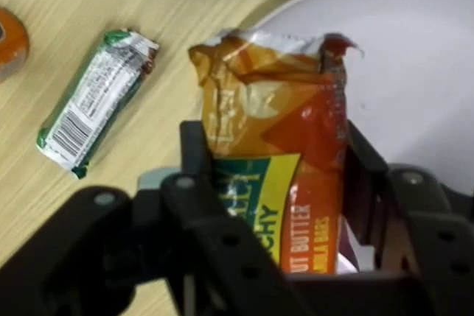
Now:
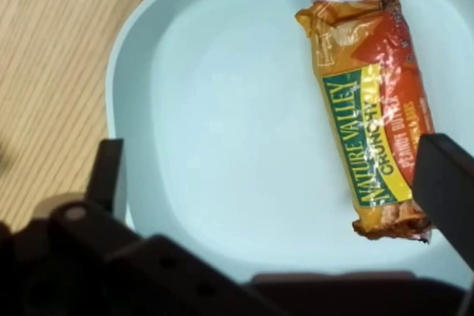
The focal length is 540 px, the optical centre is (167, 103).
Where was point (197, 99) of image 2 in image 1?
out of view
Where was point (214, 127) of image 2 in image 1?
out of view
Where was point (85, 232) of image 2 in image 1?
on the gripper
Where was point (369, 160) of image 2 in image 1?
out of view
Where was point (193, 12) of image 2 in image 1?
out of view
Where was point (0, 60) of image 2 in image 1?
out of view
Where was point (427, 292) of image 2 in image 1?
on the gripper
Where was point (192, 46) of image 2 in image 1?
out of view
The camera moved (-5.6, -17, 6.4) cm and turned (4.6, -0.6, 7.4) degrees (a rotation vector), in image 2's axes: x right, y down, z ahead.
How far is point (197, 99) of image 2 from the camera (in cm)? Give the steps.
Same point in image 1: out of view, so can't triangulate
Estimated depth ≈ 28.3 cm
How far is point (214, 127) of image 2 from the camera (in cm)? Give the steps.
Same point in image 1: out of view, so can't triangulate
Estimated depth ≈ 28.6 cm
